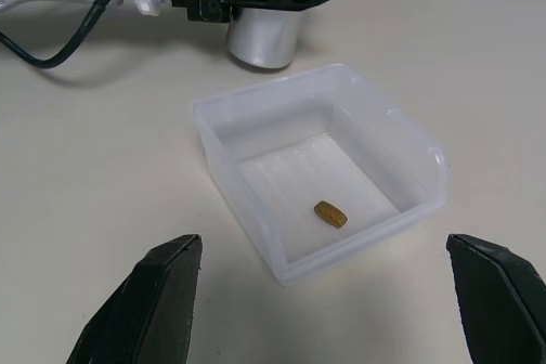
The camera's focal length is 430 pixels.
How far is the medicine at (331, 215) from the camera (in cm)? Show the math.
Actual size ≈ 1.8 cm
Opposite edges: (316, 205), (345, 224)
Size in pixels = √((345 - 316)² + (224 - 205)²) = 35 px
Depth = focal length × actual size / size in pixels = 430 × 1.8 / 35 = 22.1 cm
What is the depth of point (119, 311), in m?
0.082
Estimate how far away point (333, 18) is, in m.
0.395
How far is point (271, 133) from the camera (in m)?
0.266
